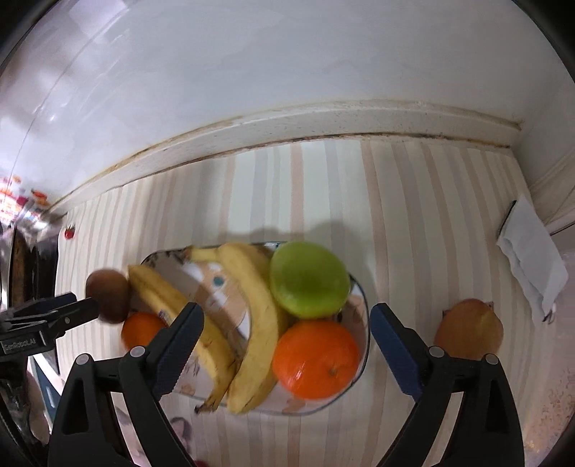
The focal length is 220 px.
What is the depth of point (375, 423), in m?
0.156
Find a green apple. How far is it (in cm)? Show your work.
Position in the image: (309, 280)
Opposite edges: (269, 280), (350, 280)
Span in pixels = 350 - 269 = 81 px
True span ≈ 5.8 cm
Depth = focal length * true span / span in pixels = 220 * 5.8 / 81 = 15.8 cm
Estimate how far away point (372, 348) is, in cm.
18.0
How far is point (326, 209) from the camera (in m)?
0.223
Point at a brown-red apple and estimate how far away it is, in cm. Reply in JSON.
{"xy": [108, 300], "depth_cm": 16.7}
